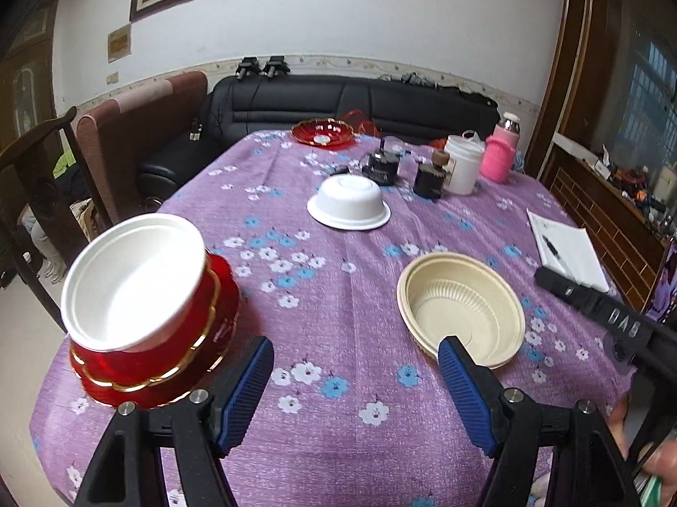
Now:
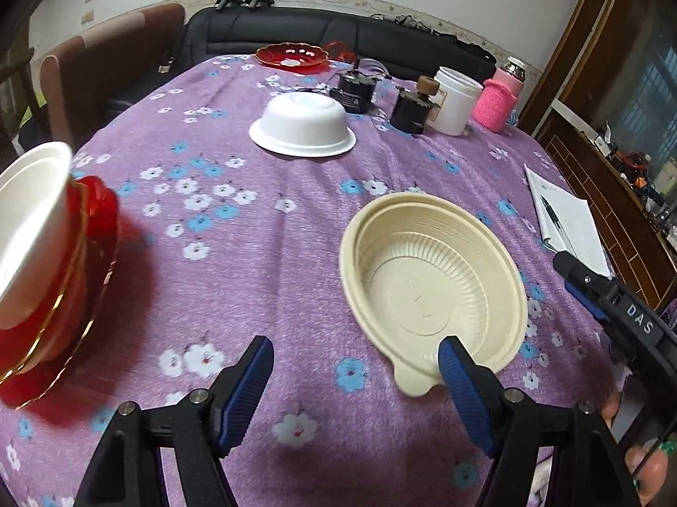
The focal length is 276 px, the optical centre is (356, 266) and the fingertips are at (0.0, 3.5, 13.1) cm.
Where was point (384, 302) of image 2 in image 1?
[426, 328]
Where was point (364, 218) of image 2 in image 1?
[409, 274]
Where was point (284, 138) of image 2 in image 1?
[337, 215]
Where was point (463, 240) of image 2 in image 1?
[477, 282]
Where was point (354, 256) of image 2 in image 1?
[406, 298]
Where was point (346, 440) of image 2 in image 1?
[409, 418]
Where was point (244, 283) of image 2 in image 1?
[330, 322]
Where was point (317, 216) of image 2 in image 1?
[372, 274]
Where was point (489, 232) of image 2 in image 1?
[495, 274]
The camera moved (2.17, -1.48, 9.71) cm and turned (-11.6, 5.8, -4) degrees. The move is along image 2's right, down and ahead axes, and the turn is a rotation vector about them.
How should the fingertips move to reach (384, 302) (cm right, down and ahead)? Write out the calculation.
In image 1: (426, 328)
Lens distortion: too large to triangulate
Depth by eye ≈ 20.2 cm
Right of the camera = (x - centre x) · depth / focal length = (384 - 356) · 20.2 / 276 = 2.0 cm
Down from the camera = (y - centre y) · depth / focal length = (302 - 266) · 20.2 / 276 = 2.6 cm
Offset = (right, down, depth) - fingertips = (2.0, 2.6, 20.2) - (0.0, 3.5, 13.1) = (2.0, -0.9, 7.1) cm
Would the fingertips close on that exact spot? no
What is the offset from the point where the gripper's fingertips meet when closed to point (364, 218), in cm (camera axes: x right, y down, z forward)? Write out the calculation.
In image 1: (409, 274)
Lens distortion: too large to triangulate
Depth by eye ≈ 17.8 cm
Right of the camera = (x - centre x) · depth / focal length = (364 - 356) · 17.8 / 276 = 0.5 cm
Down from the camera = (y - centre y) · depth / focal length = (218 - 266) · 17.8 / 276 = -3.1 cm
Offset = (right, down, depth) - fingertips = (0.5, -3.1, 17.8) - (0.0, 3.5, 13.1) = (0.5, -6.6, 4.7) cm
Would the fingertips close on that exact spot? no
